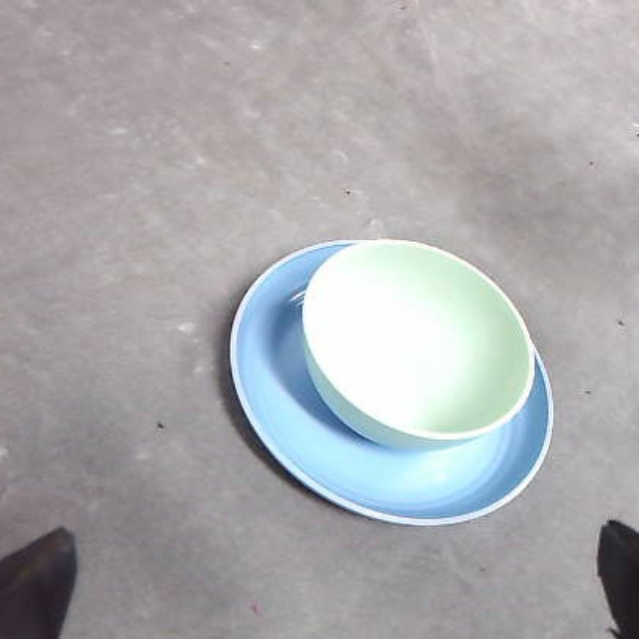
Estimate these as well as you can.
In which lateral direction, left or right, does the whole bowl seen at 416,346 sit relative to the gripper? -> Right.
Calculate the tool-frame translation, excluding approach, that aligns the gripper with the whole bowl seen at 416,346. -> 5.0 cm right / 7.6 cm down.
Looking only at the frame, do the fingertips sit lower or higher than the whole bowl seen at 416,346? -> Lower.
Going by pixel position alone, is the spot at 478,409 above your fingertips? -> Yes.
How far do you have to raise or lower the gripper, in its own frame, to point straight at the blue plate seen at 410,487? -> 12.9 cm down.
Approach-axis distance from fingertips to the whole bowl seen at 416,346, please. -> 34.2 cm.
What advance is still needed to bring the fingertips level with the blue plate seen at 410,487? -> 24.8 cm.
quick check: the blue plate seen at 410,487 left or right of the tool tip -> Right.
